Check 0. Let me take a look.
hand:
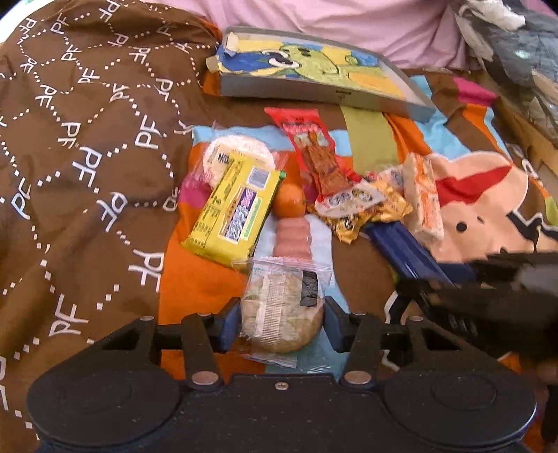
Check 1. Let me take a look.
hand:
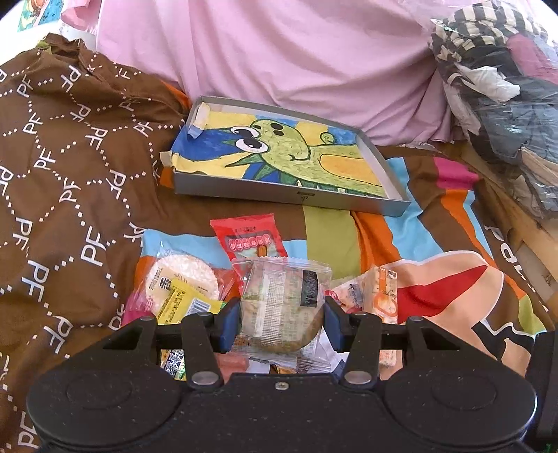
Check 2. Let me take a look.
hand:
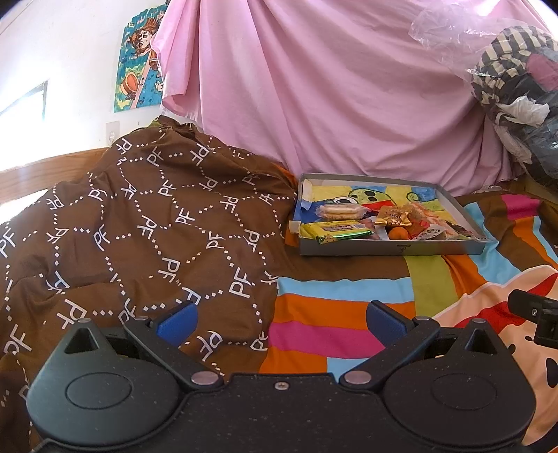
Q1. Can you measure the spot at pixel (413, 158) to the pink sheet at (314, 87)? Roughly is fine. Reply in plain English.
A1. The estimated distance from the pink sheet at (314, 87) to the spot at pixel (413, 158) is 0.29 m.

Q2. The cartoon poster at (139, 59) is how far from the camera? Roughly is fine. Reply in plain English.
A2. The cartoon poster at (139, 59) appears at a camera distance of 0.57 m.

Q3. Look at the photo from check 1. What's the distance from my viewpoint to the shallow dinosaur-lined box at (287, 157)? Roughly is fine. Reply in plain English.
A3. Seen from the camera, the shallow dinosaur-lined box at (287, 157) lies at a depth of 0.41 m.

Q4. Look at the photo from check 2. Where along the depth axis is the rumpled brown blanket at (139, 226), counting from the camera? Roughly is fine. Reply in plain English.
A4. The camera is separated from the rumpled brown blanket at (139, 226) by 0.31 m.

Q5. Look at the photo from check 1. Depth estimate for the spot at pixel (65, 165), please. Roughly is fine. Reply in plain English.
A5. The estimated depth of the spot at pixel (65, 165) from the camera is 0.21 m.

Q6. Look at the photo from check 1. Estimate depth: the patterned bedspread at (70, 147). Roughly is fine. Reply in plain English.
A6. The distance between the lens and the patterned bedspread at (70, 147) is 0.22 m.

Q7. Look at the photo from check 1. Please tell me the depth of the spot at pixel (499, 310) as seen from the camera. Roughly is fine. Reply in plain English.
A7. The spot at pixel (499, 310) is at a depth of 0.24 m.

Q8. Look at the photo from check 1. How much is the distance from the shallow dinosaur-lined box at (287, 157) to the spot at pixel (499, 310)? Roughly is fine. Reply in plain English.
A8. In the real scene, the shallow dinosaur-lined box at (287, 157) and the spot at pixel (499, 310) are separated by 0.40 m, point to point.

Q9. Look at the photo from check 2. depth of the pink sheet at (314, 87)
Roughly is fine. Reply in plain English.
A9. Seen from the camera, the pink sheet at (314, 87) lies at a depth of 0.53 m.

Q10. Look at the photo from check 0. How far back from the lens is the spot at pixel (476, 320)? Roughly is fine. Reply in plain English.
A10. The estimated depth of the spot at pixel (476, 320) from the camera is 0.10 m.

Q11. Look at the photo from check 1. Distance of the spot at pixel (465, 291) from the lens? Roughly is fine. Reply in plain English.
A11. The spot at pixel (465, 291) is at a depth of 0.28 m.

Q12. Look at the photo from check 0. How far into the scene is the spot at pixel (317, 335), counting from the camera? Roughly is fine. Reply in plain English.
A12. Relative to the camera, the spot at pixel (317, 335) sits at a depth of 0.13 m.

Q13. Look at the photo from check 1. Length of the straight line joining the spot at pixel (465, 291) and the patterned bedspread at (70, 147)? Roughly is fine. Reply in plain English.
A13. The segment joining the spot at pixel (465, 291) and the patterned bedspread at (70, 147) has a length of 0.53 m.

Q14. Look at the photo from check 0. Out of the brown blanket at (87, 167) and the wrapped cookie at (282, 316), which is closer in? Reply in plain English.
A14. Depth-wise, of the brown blanket at (87, 167) and the wrapped cookie at (282, 316), the nearer is the wrapped cookie.

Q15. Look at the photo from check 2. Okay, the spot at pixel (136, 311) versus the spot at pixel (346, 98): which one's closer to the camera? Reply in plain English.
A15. When the spot at pixel (136, 311) and the spot at pixel (346, 98) are compared by distance to the camera, the closer is the spot at pixel (136, 311).

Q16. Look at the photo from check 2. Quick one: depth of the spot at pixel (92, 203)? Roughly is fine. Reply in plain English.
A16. The spot at pixel (92, 203) appears at a camera distance of 0.27 m.

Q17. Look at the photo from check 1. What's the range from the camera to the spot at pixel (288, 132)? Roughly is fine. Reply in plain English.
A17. The camera sees the spot at pixel (288, 132) at a depth of 0.47 m.

